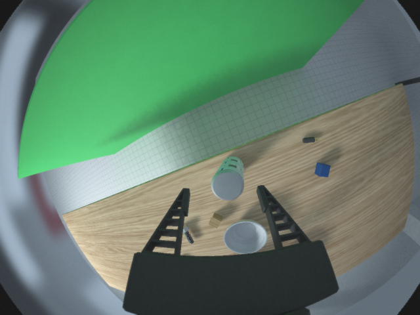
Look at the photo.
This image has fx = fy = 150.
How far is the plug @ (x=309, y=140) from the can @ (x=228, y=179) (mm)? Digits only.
228
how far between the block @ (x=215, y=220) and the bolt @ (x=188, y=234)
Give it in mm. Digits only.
109
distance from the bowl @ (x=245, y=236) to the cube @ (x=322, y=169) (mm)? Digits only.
272
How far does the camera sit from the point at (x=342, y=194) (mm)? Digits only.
307
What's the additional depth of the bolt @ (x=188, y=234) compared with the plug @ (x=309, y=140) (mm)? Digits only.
104
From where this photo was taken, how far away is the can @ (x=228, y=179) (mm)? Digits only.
230
